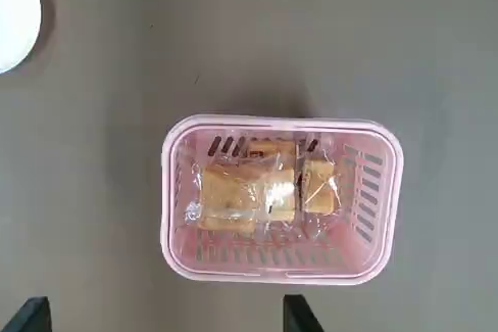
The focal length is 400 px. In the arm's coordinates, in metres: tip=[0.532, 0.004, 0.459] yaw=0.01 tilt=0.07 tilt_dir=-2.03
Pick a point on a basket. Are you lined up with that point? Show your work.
Basket: at (282, 199)
Where the gripper would land: (196, 143)
Error right in the picture ≈ 0.109 m
Error up in the picture ≈ -0.059 m
Picture right, in the arm's axes = (cos(yaw), sin(yaw)) = (cos(0.01), sin(0.01)) = (1.000, 0.010)
Picture up, in the arm's axes = (-sin(yaw), cos(yaw)) = (-0.010, 1.000)
Move = error right × picture right + error up × picture up = 0.109 × (1.000, 0.010) + (-0.059) × (-0.010, 1.000) = (0.110, -0.058) m
Target = tip + move = (0.532, 0.004) + (0.110, -0.058) = (0.642, -0.054) m
Length of the move = √(0.110² + (-0.058)²) = 0.124 m
Lined up (within 0.02 m)? 0.124 ≥ 0.02, so no
